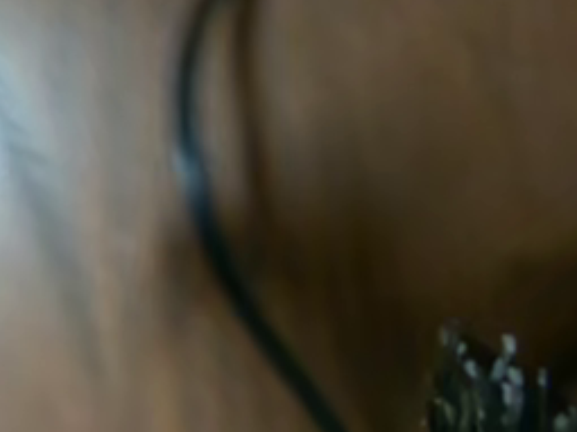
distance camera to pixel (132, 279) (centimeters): 14.5
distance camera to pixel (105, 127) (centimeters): 13.8
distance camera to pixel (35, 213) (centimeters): 14.1
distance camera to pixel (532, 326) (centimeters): 15.2
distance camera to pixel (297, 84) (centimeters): 13.8
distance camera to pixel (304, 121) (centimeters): 14.0
